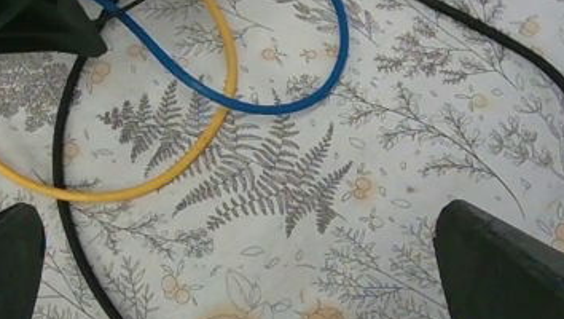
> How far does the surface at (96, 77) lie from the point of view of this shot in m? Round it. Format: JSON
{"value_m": 0.44}
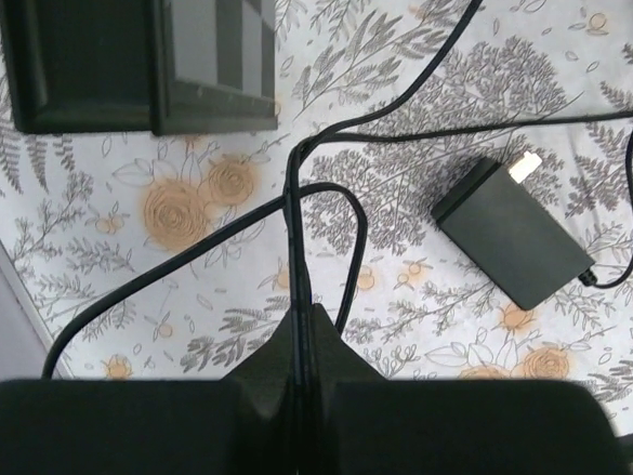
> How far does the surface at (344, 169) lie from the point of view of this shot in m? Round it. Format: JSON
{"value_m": 0.27}
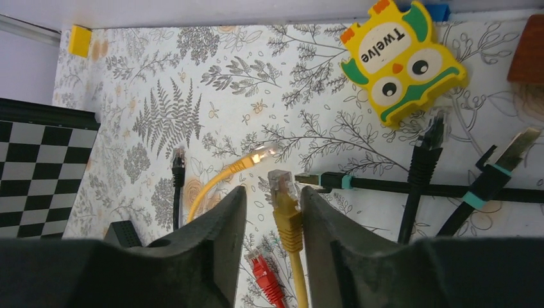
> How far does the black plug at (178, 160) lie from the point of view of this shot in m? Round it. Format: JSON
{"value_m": 0.31}
